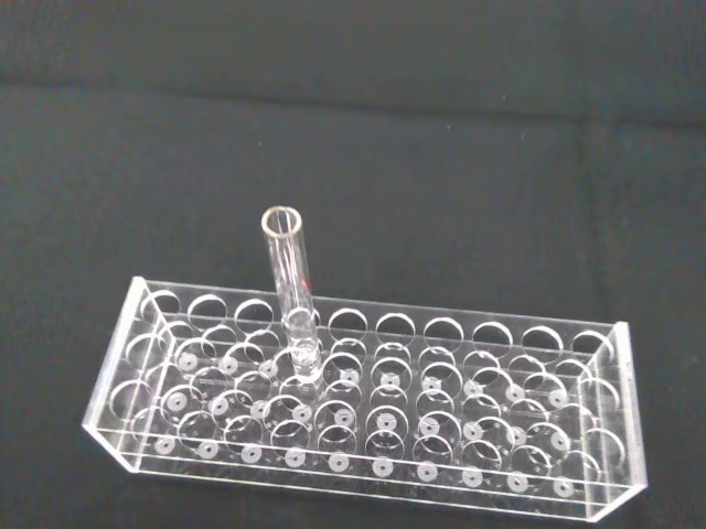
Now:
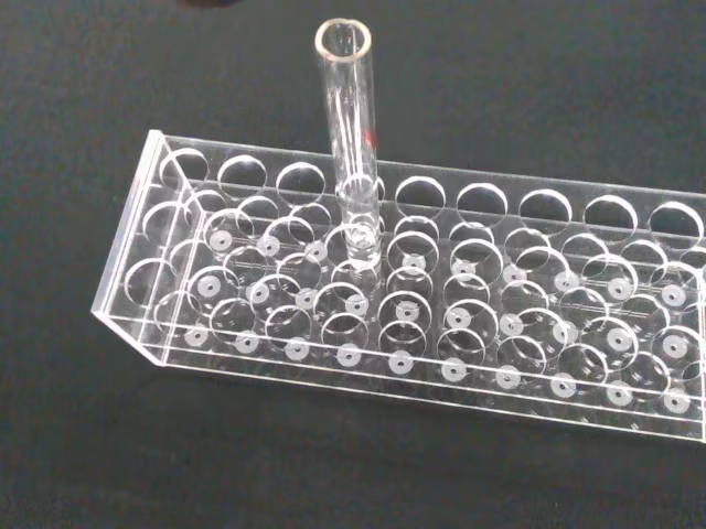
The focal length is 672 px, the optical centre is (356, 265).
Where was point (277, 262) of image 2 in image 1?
[235, 380]
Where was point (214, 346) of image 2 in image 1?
[180, 453]
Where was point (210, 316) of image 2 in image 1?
[178, 426]
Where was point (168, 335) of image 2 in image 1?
[141, 444]
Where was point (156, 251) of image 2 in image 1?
[134, 374]
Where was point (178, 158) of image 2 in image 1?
[155, 298]
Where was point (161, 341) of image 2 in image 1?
[135, 449]
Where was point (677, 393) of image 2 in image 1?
[565, 479]
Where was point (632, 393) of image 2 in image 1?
[528, 480]
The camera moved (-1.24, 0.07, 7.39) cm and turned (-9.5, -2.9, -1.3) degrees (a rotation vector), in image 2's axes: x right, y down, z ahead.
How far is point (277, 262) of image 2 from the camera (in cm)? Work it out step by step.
Match in image 1: (235, 380)
Lens distortion: small
With the camera's turn undone = (235, 380) rotated by (9.5, 2.9, 1.3) degrees = (270, 265)
Disparity in x = 270 - 277 = -7 px, too small to triangulate
Depth ≈ 31.6 cm
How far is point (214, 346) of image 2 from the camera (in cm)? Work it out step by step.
Match in image 1: (180, 453)
Lens distortion: small
With the camera's turn undone = (180, 453) rotated by (9.5, 2.9, 1.3) degrees = (218, 332)
Disparity in y = 332 - 346 = -14 px
Pixels from centre = 332 - 265 = 67 px
Depth = (focal length · move down - pixels from centre · move ahead) / disparity = (672 · 0.07 - 67 · 7.39) / (-14) = (47.04 - 495.13) / (-14) = -448.09 / (-14) = 32.0 cm
